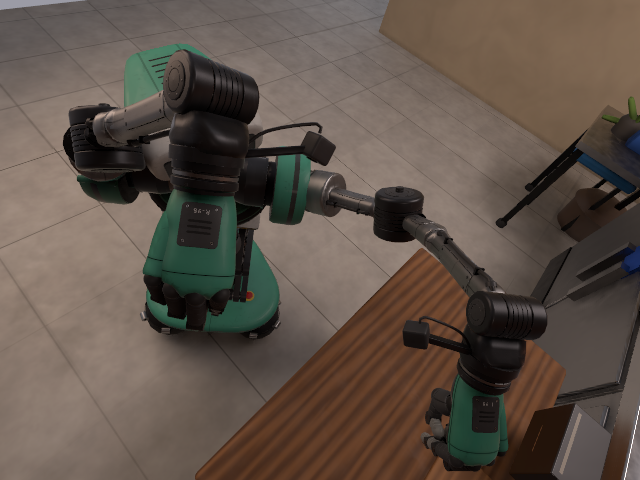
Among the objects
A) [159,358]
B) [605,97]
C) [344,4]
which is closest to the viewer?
[159,358]

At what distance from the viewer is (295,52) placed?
3.191 meters

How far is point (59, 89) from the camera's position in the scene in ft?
7.302

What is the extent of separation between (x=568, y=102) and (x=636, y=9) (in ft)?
2.366

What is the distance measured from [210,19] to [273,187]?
10.585ft

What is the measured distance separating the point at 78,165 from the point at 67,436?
126.6cm

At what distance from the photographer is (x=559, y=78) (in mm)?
2974

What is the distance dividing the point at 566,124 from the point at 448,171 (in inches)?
56.11

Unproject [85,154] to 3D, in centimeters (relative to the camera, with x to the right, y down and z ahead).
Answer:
(-33.8, -12.3, 48.4)

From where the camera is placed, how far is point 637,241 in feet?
4.626

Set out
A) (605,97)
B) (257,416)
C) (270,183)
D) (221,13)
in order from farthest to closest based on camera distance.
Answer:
(221,13) > (605,97) > (270,183) > (257,416)

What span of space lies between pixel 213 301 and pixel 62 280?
166.8 cm

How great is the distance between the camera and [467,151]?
2.905m

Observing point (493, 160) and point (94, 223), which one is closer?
point (94, 223)

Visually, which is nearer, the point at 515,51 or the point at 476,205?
the point at 476,205

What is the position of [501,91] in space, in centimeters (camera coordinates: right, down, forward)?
(180.2, -147.5, 333.4)

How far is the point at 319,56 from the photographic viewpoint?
325.1cm

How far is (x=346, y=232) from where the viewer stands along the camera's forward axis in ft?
6.866

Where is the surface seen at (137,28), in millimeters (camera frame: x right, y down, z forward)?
(-1535, -1779, 2824)

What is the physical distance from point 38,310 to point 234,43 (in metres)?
2.652

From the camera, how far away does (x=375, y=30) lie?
388.3cm

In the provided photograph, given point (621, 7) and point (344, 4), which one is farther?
point (344, 4)

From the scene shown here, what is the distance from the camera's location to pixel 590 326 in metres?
1.204
